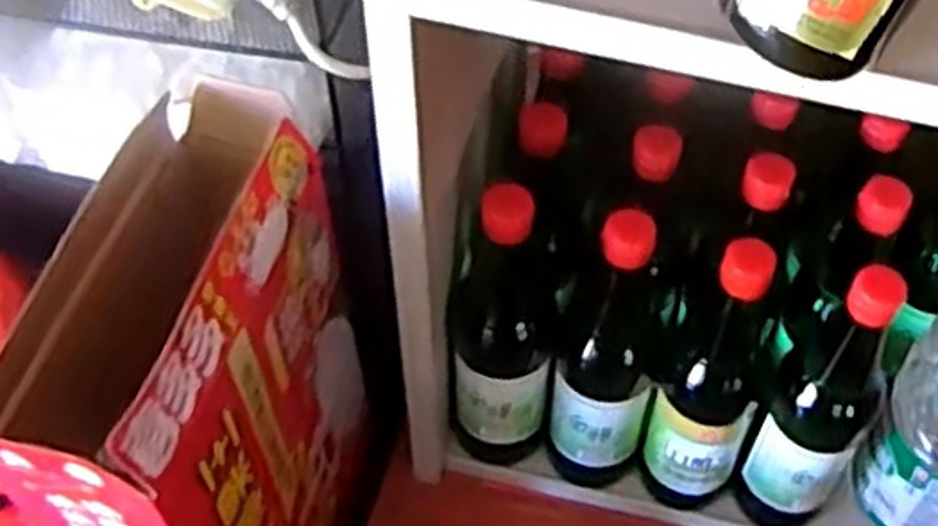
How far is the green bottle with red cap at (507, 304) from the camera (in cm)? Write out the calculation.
Endpoints: (502, 181), (500, 464)
Physical span: about 18.6 cm
Span in pixels = sqrt((502 - 500)^2 + (464 - 181)^2) = 283 px
Focal length: about 1100 px
Distance = focal length * physical span / span in pixels = 1100 * 18.6 / 283 = 72.3 cm
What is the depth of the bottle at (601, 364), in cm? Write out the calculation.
Endpoints: (627, 208), (587, 485)
Physical span: about 18.5 cm
Span in pixels = sqrt((627 - 587)^2 + (485 - 208)^2) = 280 px
Distance = focal length * physical span / span in pixels = 1100 * 18.5 / 280 = 72.7 cm
